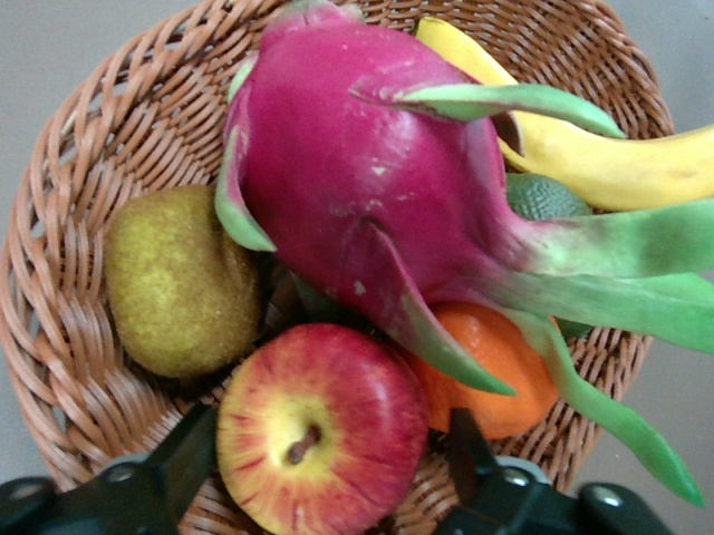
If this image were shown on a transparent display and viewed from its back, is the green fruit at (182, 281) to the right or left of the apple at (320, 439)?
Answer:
right
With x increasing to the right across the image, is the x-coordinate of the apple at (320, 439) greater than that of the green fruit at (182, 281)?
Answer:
yes
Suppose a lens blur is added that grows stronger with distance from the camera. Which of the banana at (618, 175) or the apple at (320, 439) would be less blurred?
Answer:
the apple
